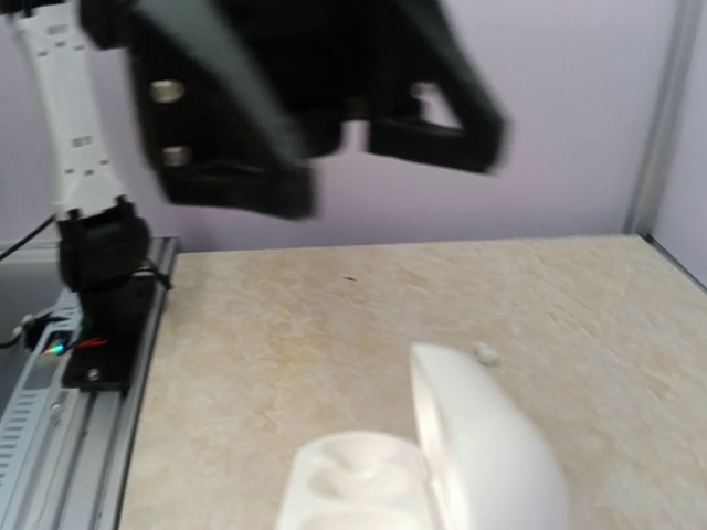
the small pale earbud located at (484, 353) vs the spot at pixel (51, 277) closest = The small pale earbud located at (484, 353).
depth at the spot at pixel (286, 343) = 23.1 inches.
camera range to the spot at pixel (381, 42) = 6.9 inches.
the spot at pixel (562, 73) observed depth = 29.4 inches.
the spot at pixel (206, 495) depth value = 16.4 inches.
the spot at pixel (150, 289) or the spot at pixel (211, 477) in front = The spot at pixel (211, 477).
